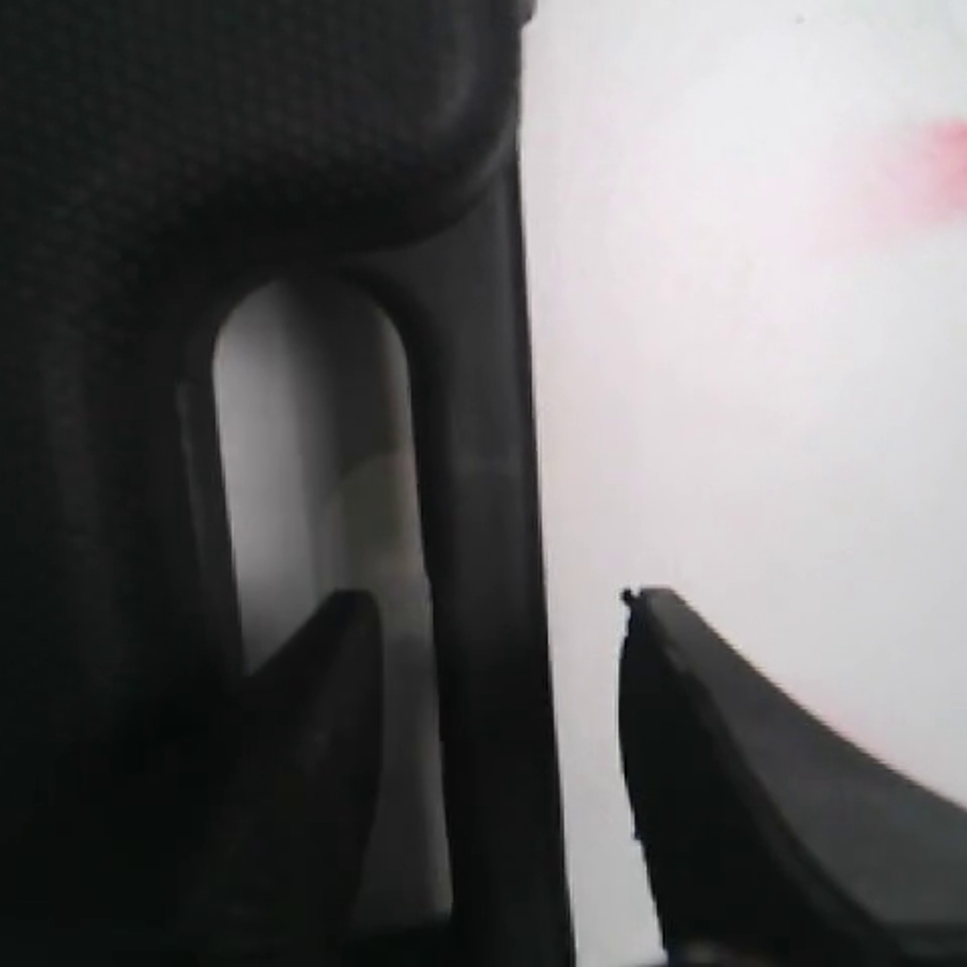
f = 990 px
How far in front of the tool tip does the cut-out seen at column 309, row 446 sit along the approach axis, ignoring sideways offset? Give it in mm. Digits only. 34
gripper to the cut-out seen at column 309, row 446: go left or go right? left
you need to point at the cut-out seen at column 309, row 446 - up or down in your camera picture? up
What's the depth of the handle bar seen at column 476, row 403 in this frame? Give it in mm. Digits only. 107
